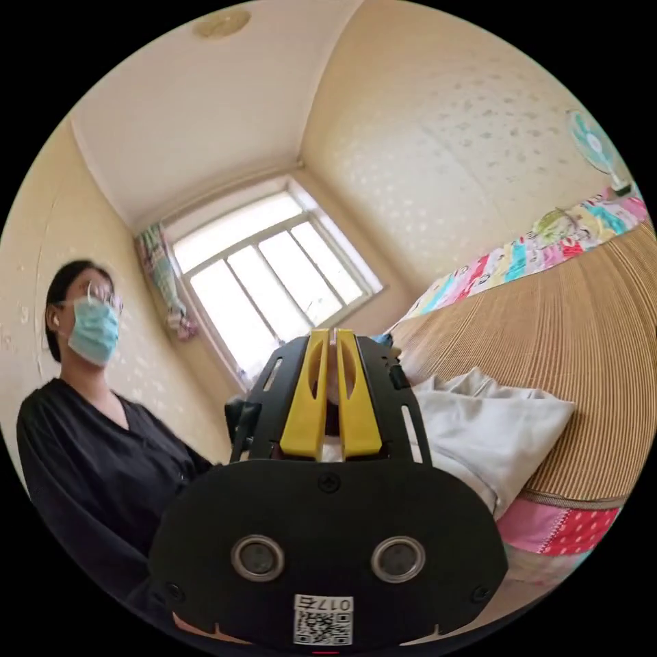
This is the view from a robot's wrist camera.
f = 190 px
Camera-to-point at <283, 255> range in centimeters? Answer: 210 cm
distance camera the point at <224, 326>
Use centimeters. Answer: 178 cm
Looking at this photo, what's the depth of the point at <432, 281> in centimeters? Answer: 183 cm
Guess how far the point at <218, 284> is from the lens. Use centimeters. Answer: 184 cm
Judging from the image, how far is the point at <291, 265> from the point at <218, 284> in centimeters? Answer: 85 cm
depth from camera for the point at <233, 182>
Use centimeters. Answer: 173 cm
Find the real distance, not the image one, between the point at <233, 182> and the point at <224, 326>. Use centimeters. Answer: 180 cm
